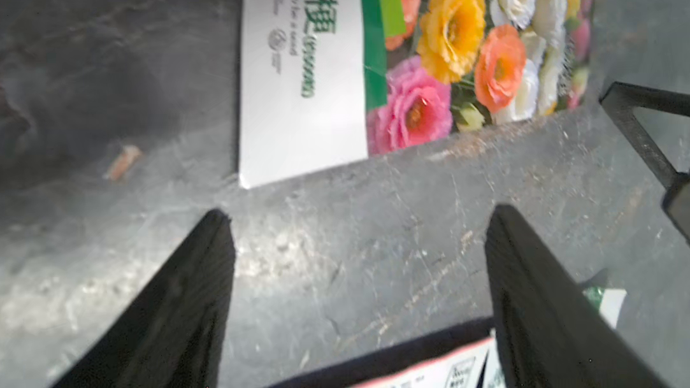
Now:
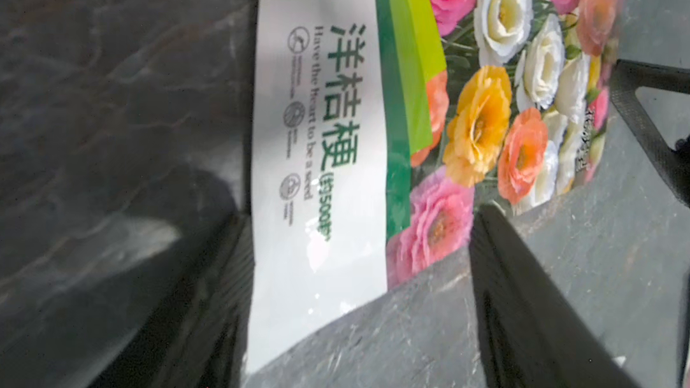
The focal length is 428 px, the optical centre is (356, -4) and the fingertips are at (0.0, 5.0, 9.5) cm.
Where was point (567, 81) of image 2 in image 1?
[544, 5]
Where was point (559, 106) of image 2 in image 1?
[537, 28]
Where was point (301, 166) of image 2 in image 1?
[286, 25]
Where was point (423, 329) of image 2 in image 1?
[411, 189]
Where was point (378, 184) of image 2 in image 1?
[357, 57]
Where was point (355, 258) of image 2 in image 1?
[338, 121]
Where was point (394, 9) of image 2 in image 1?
out of view
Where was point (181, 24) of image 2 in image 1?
out of view
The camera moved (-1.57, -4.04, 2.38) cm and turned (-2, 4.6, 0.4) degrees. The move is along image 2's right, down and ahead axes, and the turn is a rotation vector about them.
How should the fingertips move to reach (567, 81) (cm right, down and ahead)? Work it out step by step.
Same point in image 1: (544, 5)
Lens distortion: small
Without the rotation = (544, 5) rotated by (2, -4.6, -0.4) degrees = (504, -11)
Shift in y = -11 - 81 = -92 px
Pixels from centre = -11 - (-4) = -7 px
Depth = (focal length * move down - pixels from centre * move ahead) / shift = (428 * (-4.04) - (-7) * 2.38) / (-92) = (-1729.12 - (-16.66)) / (-92) = -1712.46 / (-92) = 18.6 cm
Right of the camera ≈ 9.2 cm
Down from the camera ≈ 3.4 cm
Offset = (right, down, depth) - fingertips = (9.2, 3.4, 18.6) - (0.0, 5.0, 9.5) = (9.2, -1.6, 9.1) cm
Between the fingers? no
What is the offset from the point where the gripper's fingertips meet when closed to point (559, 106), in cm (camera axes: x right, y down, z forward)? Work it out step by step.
Same point in image 1: (537, 28)
Lens distortion: small
Without the rotation = (537, 28) rotated by (2, -4.6, -0.4) degrees = (498, 11)
Shift in y = 11 - 106 = -95 px
Pixels from centre = 11 - (-4) = 15 px
Depth = (focal length * move down - pixels from centre * move ahead) / shift = (428 * (-4.04) - 15 * 2.38) / (-95) = (-1729.12 - 35.7) / (-95) = -1764.82 / (-95) = 18.6 cm
Right of the camera ≈ 8.8 cm
Down from the camera ≈ 4.5 cm
Offset = (right, down, depth) - fingertips = (8.8, 4.5, 18.6) - (0.0, 5.0, 9.5) = (8.8, -0.5, 9.1) cm
Between the fingers? no
